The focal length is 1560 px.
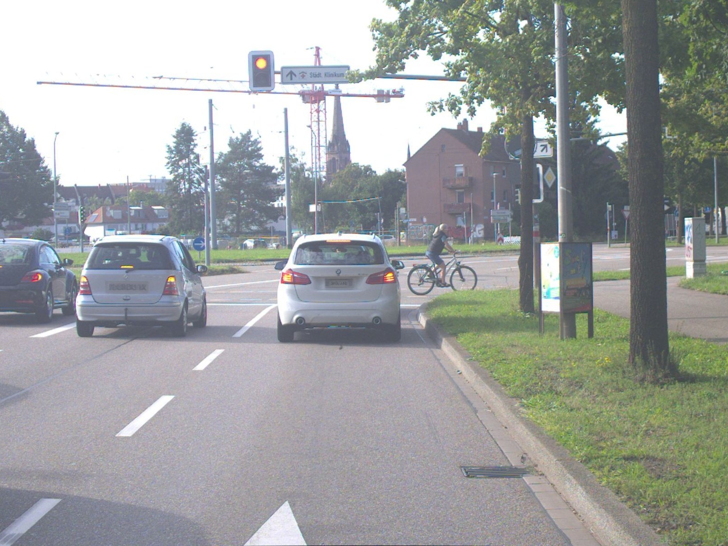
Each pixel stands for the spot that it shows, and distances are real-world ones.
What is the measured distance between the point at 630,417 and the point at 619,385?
1.74m

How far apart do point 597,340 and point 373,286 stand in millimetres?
3687

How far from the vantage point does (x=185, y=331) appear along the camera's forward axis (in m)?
23.8

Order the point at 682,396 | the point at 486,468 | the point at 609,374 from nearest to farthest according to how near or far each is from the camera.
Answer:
the point at 486,468 < the point at 682,396 < the point at 609,374

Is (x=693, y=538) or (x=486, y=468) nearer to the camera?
(x=693, y=538)

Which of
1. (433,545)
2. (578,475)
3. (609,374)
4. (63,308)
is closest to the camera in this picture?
(433,545)

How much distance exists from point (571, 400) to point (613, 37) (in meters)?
9.67

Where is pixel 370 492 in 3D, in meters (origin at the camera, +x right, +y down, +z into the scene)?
(0.04, 1.34, 9.59)

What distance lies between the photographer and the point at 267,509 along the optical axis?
8.89 m

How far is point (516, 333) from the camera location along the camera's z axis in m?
21.2

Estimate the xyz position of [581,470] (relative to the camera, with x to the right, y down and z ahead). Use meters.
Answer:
(1.32, 1.20, 9.51)

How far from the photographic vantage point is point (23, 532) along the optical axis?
8.13 metres

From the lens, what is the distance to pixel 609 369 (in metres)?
14.8

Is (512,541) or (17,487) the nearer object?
(512,541)

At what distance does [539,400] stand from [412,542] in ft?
18.1

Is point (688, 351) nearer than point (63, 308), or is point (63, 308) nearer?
point (688, 351)

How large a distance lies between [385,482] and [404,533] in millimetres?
1737

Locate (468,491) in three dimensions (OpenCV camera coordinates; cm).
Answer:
(65, 135, 976)

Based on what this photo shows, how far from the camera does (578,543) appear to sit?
8049 mm

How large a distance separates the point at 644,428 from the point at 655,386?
2570 mm

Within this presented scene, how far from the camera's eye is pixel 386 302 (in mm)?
21951

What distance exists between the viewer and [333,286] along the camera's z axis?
21.9 metres

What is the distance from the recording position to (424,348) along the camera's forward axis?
21.6m
